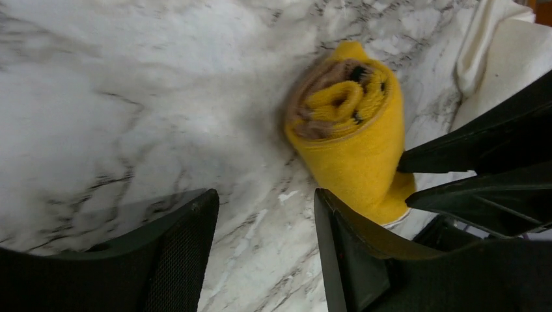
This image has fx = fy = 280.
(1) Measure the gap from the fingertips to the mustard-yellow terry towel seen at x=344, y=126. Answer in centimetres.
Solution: 5.4 centimetres.
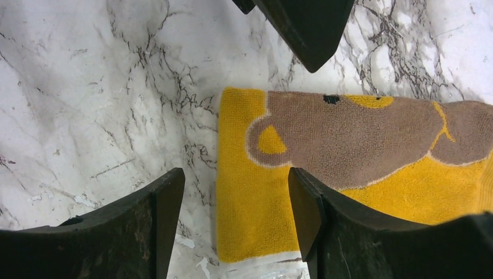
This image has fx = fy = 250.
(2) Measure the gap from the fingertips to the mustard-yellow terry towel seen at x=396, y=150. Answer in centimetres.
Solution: 12.5 centimetres.
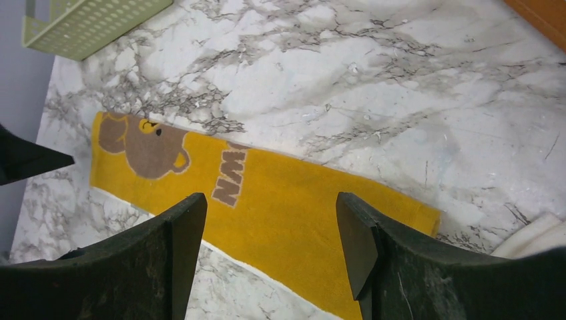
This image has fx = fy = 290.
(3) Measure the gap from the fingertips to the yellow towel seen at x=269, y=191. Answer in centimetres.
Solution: 16.0 centimetres.
